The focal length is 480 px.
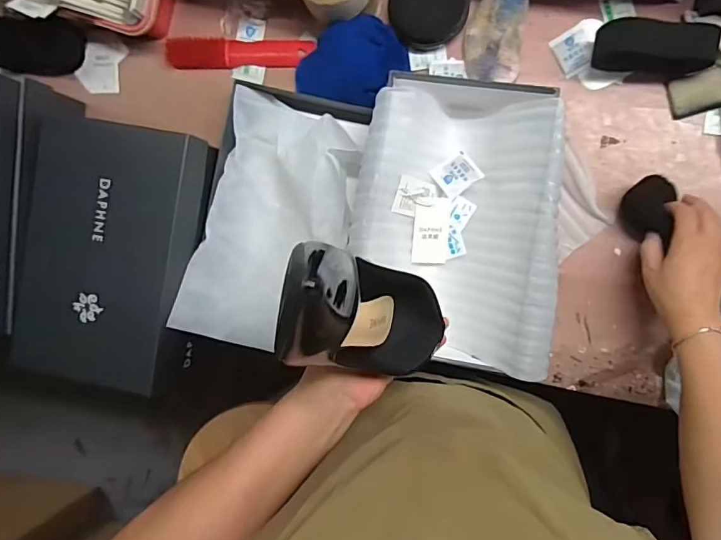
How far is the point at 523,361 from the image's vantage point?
476mm

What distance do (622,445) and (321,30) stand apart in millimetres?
1042

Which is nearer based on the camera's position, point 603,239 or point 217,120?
point 603,239

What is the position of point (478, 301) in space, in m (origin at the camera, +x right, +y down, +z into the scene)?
(0.135, 0.036, 0.534)

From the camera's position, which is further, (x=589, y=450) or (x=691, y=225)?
(x=589, y=450)

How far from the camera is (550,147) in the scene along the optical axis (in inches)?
18.42

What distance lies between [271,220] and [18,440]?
1203mm

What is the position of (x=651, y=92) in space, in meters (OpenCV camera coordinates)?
(0.338, -0.206, 0.521)

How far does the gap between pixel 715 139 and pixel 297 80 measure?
504 mm

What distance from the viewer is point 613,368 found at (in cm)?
54.2

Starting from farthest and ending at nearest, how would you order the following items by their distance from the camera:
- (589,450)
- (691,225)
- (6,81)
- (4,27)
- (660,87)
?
1. (589,450)
2. (4,27)
3. (6,81)
4. (660,87)
5. (691,225)

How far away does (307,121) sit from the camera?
0.58 m

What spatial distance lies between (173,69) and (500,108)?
0.42 meters

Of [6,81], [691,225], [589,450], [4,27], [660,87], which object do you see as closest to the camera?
[691,225]

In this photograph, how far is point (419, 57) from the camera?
1.891 ft

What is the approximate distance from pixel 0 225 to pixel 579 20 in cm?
70.3

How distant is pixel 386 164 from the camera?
52.3cm

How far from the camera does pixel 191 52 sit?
2.074 ft

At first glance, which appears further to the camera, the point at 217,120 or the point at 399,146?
the point at 217,120

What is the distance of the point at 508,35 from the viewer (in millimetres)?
534

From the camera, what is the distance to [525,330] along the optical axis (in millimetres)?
479

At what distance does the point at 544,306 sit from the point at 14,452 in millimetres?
1460

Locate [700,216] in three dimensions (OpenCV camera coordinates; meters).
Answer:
(0.352, -0.055, 0.461)
